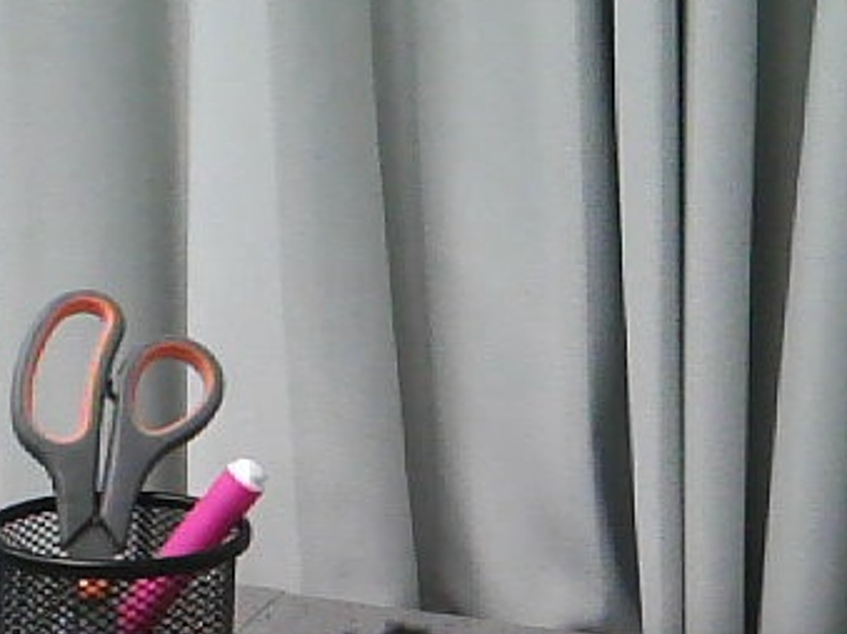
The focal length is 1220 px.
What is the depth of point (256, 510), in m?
0.655
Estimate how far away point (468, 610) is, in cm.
67.0
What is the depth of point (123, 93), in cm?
65.8
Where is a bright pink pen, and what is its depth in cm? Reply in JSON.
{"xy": [241, 485], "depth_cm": 42.2}
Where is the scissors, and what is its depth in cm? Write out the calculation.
Pixel: (96, 522)
Endpoints: (15, 369), (156, 463)
Apparent size = sqrt((156 - 15)**2 + (463 - 369)**2) = 169 px
True size ~ 6.3 cm
Distance = focal length * true size / apparent size = 1220 * 6.3 / 169 = 45.5 cm
